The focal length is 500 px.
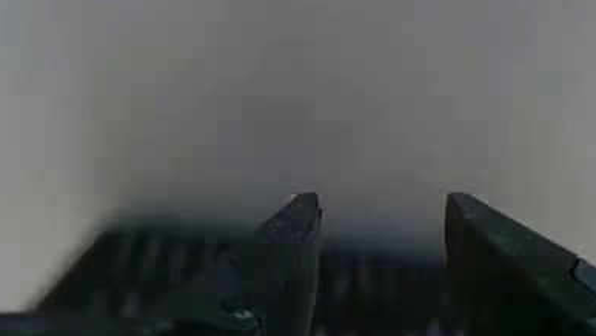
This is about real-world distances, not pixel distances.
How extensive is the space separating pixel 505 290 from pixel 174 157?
0.095 m

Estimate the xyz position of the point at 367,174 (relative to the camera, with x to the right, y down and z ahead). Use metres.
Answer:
(0.020, 0.002, 0.143)

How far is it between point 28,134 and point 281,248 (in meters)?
0.093

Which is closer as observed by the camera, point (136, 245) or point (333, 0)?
point (333, 0)

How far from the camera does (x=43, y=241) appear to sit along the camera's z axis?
0.159 metres

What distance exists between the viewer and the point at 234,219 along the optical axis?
15.3 cm

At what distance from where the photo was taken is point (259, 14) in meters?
0.116

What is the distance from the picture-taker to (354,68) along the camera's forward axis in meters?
0.124

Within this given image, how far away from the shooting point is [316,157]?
0.139m

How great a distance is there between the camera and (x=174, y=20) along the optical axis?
0.117 m

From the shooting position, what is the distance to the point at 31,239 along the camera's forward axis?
0.520 feet

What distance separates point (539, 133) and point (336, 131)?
0.056 metres

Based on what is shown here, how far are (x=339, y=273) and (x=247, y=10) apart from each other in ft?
0.275

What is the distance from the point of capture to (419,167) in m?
0.141

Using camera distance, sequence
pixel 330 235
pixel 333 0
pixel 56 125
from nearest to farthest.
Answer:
pixel 333 0, pixel 56 125, pixel 330 235

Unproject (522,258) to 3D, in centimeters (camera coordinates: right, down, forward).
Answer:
(3.3, 1.3, 7.3)

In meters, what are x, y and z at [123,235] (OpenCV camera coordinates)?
(-0.053, 0.020, 0.157)

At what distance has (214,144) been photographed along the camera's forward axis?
13.7 centimetres

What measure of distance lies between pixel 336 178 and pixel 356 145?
0.040 feet

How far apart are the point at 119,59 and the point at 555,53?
108 millimetres

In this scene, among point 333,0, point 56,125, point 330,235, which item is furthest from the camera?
point 330,235

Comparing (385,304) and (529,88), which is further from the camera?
(385,304)
